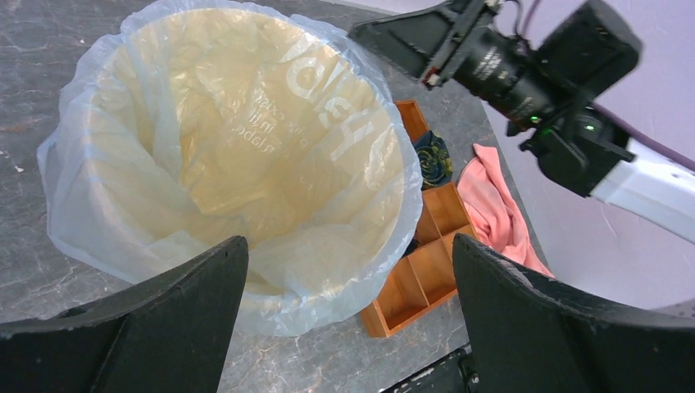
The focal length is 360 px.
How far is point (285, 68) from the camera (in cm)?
32.6
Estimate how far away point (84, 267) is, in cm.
37.5
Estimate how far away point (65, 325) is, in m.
0.060
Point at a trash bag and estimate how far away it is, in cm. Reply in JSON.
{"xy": [230, 135], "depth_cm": 36.0}
